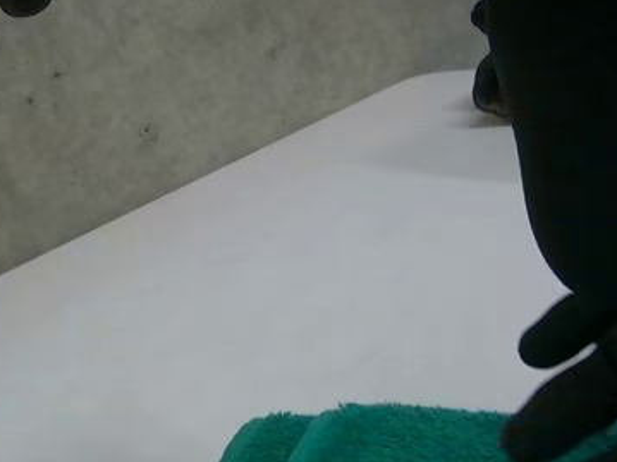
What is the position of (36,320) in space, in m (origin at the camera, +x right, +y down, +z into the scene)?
(-0.213, 0.071, 0.511)

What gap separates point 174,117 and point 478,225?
416 millimetres

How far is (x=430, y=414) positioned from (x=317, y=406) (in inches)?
3.93

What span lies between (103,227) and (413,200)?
0.346 m

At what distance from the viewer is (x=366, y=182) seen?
2.002 ft

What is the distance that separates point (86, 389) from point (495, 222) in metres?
0.286

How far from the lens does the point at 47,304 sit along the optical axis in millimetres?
537

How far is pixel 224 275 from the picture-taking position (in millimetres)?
498

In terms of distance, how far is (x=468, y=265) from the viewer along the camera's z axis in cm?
42.3

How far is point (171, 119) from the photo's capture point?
76.0 centimetres

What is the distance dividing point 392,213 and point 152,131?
341 millimetres

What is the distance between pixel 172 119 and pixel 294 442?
1.885ft

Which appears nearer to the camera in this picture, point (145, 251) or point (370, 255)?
point (370, 255)

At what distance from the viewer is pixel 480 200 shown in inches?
20.07

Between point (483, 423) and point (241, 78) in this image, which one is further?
point (241, 78)

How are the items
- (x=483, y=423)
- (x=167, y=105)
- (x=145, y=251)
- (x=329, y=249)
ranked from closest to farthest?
(x=483, y=423) → (x=329, y=249) → (x=145, y=251) → (x=167, y=105)

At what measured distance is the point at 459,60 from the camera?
107.2cm

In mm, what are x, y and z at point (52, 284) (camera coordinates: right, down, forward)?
(-228, 48, 581)

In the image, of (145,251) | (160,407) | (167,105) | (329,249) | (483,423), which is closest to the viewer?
(483,423)

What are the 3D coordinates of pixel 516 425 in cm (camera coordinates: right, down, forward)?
(5.4, 5.1, 18.7)

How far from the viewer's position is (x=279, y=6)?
83.8 centimetres

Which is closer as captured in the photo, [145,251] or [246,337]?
[246,337]

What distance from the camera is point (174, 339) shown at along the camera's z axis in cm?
42.5
